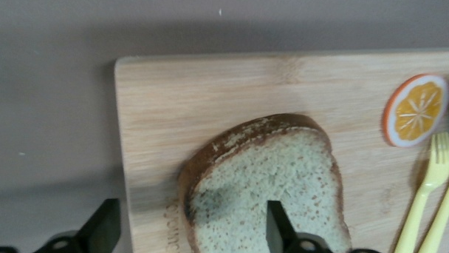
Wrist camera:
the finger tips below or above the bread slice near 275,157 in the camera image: below
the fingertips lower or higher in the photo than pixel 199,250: higher
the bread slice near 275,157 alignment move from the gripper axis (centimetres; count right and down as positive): +4.8, -2.8
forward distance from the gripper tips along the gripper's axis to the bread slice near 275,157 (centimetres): 1.0
